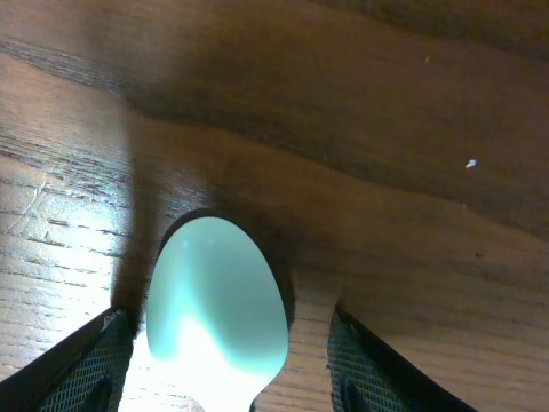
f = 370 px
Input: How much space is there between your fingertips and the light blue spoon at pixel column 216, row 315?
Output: around 1.6 centimetres
